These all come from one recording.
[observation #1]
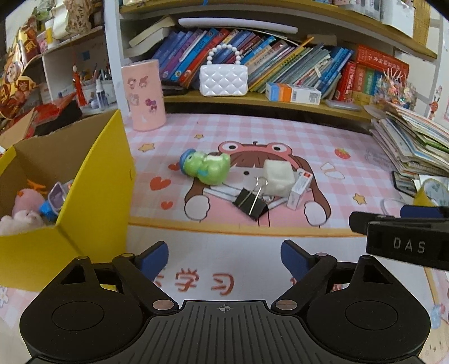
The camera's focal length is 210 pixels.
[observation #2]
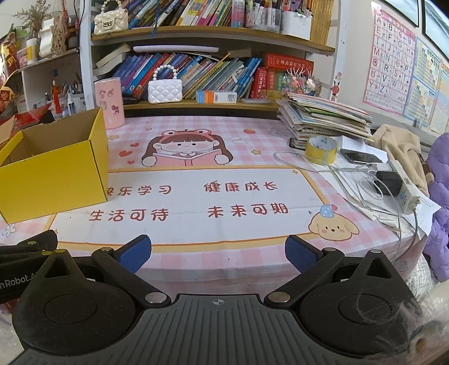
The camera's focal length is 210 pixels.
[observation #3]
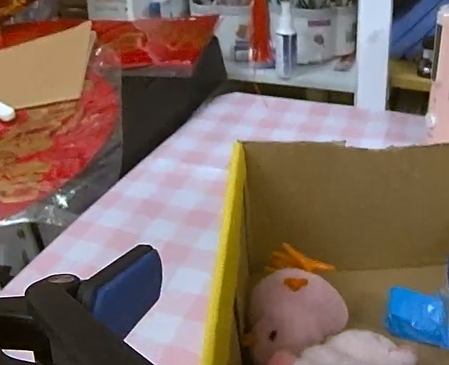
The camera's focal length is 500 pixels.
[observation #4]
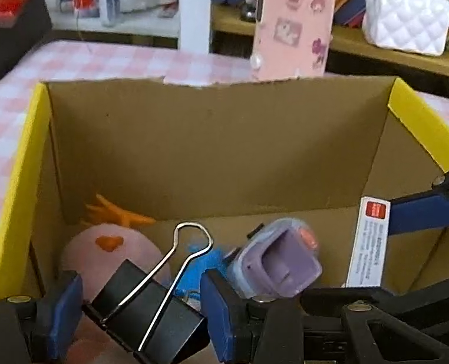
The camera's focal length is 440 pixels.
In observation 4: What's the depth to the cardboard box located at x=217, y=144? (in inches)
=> Approx. 11.0 inches
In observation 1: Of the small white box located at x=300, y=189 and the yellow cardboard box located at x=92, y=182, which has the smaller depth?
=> The yellow cardboard box
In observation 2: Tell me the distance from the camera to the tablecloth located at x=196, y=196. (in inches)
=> Approx. 13.9 inches
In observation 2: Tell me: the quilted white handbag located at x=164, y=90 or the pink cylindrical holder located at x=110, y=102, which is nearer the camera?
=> The pink cylindrical holder
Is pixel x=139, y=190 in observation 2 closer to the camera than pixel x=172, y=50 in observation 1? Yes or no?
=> Yes
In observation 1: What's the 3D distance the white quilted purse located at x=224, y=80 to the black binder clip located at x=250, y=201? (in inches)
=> Approx. 14.2 inches
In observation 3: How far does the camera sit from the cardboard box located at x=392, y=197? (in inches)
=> Approx. 13.2 inches
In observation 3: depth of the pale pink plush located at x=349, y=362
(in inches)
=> Approx. 9.0 inches
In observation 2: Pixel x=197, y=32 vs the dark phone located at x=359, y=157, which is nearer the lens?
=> The dark phone located at x=359, y=157
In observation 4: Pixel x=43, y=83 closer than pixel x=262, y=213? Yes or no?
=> Yes
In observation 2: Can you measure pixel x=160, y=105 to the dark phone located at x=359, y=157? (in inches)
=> Approx. 26.7 inches
